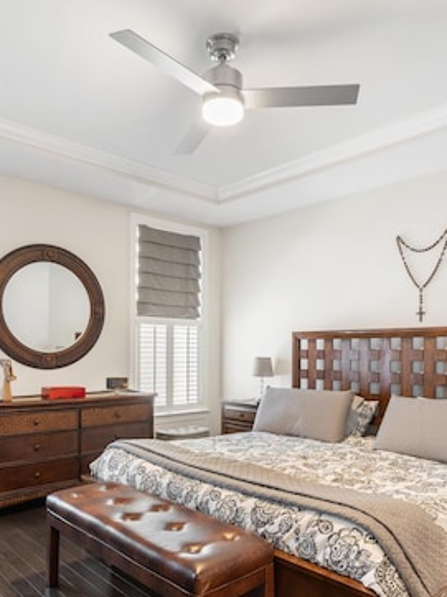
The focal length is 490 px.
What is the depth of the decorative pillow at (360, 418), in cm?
393.9
